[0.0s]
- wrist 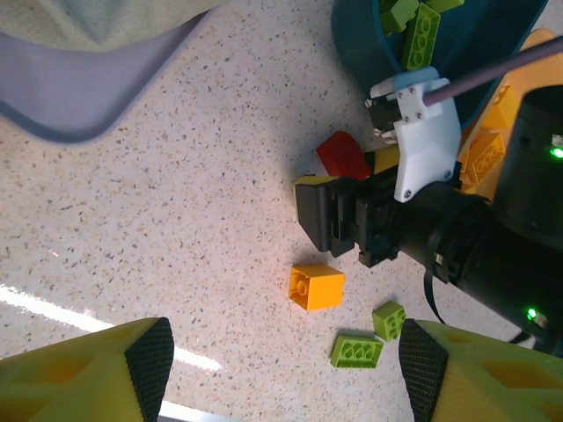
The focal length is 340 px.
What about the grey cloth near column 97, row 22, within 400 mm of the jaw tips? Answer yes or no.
yes
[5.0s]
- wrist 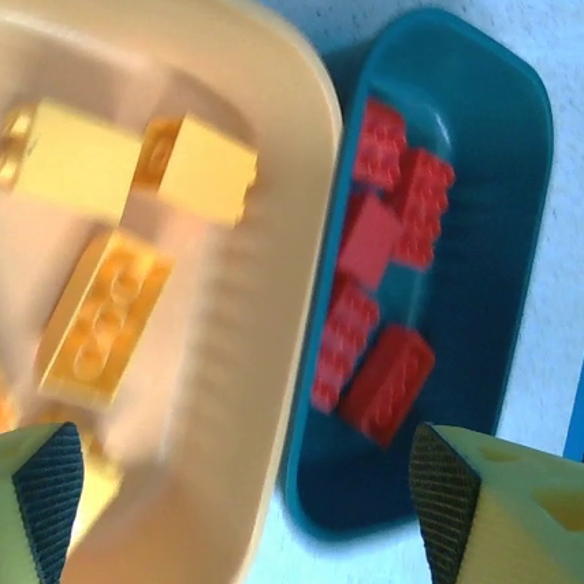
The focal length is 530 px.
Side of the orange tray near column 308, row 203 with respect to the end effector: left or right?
My answer: right.
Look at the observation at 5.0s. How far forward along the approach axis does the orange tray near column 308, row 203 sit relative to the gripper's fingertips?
I'd say 133 mm.
